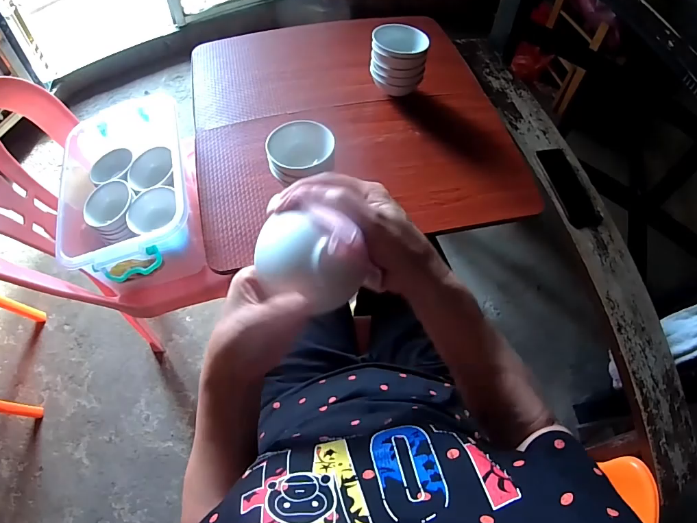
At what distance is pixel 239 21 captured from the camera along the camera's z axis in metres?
1.527

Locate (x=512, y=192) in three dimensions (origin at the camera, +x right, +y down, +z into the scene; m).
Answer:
(0.291, -0.124, 0.698)

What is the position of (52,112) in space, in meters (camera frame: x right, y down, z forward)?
(-0.559, -0.303, 0.632)

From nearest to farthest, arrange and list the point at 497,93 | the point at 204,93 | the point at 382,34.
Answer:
the point at 382,34
the point at 204,93
the point at 497,93

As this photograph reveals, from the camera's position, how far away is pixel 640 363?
618 millimetres

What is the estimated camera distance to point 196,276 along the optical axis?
0.736 m

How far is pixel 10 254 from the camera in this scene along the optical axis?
1.187 metres

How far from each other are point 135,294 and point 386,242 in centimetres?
58.6

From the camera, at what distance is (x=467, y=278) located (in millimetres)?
1250

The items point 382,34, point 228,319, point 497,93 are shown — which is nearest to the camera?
point 228,319

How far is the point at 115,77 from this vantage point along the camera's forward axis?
147.0 cm

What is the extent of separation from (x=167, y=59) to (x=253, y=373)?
1.650m

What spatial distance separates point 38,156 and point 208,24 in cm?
90.5

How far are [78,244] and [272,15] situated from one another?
4.389 feet

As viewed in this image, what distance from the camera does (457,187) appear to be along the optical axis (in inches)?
26.68

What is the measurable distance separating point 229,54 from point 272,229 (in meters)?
0.679

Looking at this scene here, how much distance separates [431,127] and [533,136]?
0.259m

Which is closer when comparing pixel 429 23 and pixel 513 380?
pixel 513 380

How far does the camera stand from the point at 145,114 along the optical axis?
0.719 metres

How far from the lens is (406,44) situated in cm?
67.5

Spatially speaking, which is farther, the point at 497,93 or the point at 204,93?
the point at 497,93

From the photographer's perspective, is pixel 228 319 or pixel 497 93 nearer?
pixel 228 319

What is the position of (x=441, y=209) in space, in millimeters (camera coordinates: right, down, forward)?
(153, -86, 679)
